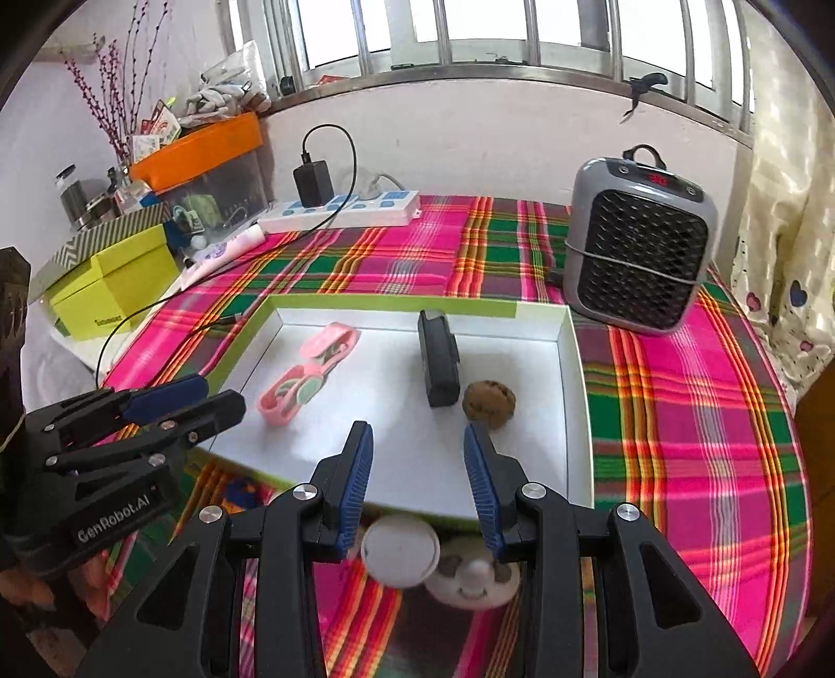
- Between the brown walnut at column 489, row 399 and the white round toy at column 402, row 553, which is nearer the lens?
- The white round toy.
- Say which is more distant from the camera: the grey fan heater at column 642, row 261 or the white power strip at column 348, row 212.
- The white power strip.
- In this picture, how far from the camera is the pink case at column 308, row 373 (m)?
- Approx. 0.213m.
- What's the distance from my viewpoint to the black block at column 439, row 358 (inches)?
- Approx. 7.7in.
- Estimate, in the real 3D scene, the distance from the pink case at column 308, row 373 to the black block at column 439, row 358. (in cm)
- Approx. 9.1cm.
